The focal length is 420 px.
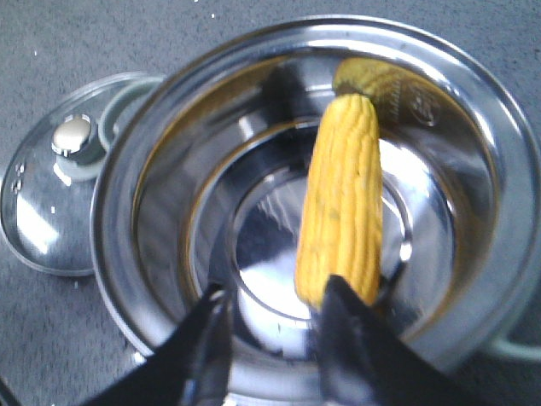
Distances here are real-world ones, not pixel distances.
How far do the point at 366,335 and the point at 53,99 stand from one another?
19.70 inches

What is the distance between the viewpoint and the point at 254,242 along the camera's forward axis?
326mm

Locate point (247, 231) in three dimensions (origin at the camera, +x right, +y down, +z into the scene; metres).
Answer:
(-0.018, 0.023, 0.331)

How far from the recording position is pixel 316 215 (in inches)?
9.88

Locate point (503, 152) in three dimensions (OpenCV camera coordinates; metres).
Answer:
(0.115, -0.025, 0.207)

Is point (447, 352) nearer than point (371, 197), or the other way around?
point (447, 352)

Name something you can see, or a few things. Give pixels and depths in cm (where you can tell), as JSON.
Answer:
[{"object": "pot", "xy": [117, 213], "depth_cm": 23.4}, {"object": "glass lid", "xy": [56, 188]}, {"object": "yellow corn", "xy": [342, 200], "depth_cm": 24.8}]

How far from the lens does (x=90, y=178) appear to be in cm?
38.0

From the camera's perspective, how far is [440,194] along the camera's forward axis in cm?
27.4

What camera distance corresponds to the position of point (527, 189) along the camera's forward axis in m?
0.193

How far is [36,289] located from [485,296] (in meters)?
0.356

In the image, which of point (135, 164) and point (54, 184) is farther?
point (54, 184)

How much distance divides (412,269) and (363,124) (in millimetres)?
102

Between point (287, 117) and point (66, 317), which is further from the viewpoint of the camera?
point (66, 317)

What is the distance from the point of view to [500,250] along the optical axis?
7.33 inches

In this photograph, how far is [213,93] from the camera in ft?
0.933

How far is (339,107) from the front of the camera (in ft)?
0.918

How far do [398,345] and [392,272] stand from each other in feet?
0.703
